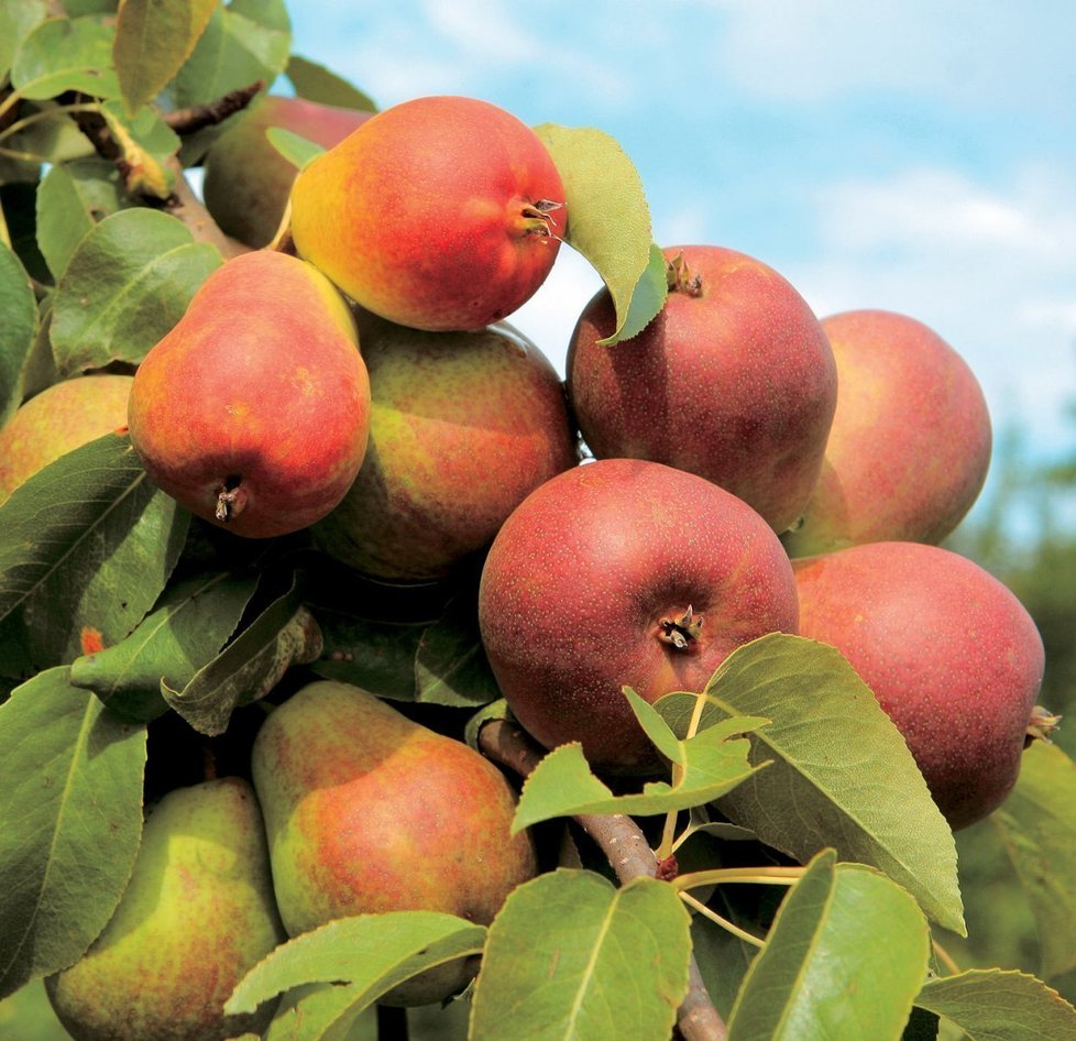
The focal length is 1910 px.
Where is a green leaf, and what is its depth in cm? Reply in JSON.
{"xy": [829, 768], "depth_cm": 46.1}
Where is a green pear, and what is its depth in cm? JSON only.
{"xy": [382, 821], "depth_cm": 48.7}
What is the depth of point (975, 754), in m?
0.509
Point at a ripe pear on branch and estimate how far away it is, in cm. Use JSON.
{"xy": [256, 400], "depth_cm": 45.7}
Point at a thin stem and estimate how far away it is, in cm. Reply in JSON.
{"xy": [678, 777], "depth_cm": 43.6}
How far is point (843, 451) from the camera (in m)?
0.581
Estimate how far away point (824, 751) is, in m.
0.461
